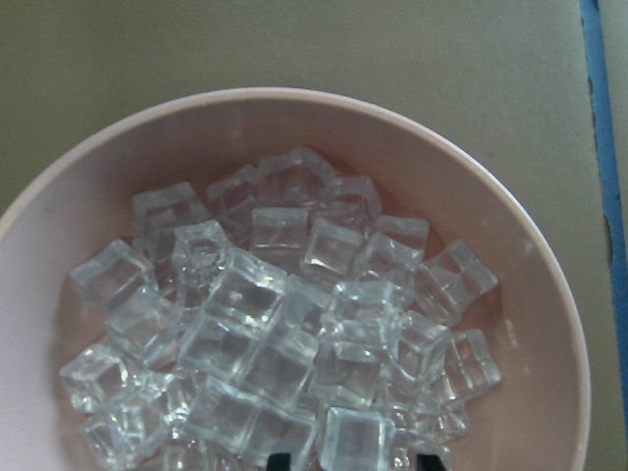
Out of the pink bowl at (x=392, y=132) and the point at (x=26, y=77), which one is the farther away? The point at (x=26, y=77).
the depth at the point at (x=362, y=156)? 6.6 inches.
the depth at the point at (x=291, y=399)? 6.8 inches.
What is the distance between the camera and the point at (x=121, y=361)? 7.0 inches.
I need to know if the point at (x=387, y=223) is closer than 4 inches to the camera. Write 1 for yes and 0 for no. 0
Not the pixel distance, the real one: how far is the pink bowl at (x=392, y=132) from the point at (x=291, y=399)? 4.1 inches.
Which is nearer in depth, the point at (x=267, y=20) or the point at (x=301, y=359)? The point at (x=301, y=359).
